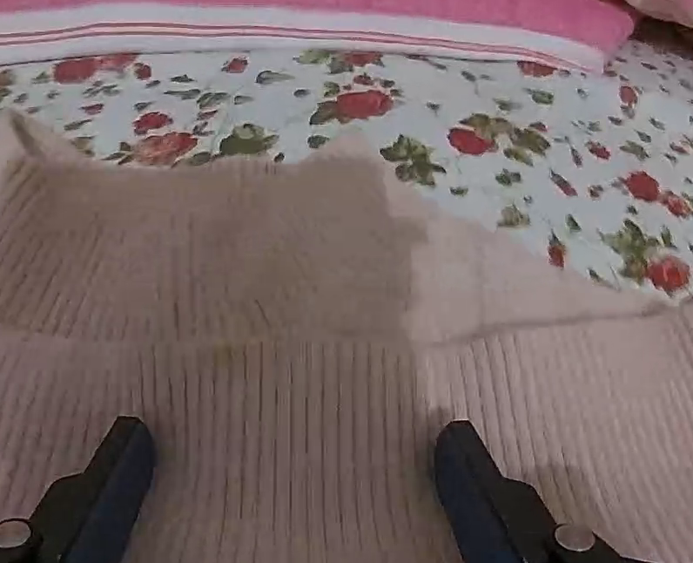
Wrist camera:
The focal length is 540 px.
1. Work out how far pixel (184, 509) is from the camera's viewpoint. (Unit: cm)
Approximately 10.0 cm.
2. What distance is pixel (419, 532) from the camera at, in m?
That's 0.102 m.
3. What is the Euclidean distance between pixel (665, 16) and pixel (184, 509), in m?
Approximately 0.361 m.
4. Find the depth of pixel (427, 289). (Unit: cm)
About 14.2 cm from the camera.
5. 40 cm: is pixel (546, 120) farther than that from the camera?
no
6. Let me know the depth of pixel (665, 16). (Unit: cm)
Depth: 26.7 cm.
